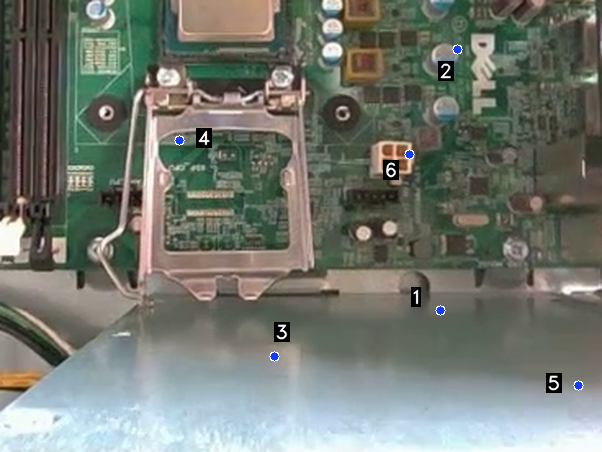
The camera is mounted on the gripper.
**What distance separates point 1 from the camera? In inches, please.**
7.1 inches

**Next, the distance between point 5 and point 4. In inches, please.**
5.5 inches

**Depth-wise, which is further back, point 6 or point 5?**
point 6

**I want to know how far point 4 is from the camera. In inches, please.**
8.0 inches

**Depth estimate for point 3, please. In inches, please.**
4.5 inches

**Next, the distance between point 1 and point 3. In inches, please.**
3.0 inches

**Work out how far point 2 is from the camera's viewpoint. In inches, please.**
8.3 inches

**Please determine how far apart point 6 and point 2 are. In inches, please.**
1.7 inches

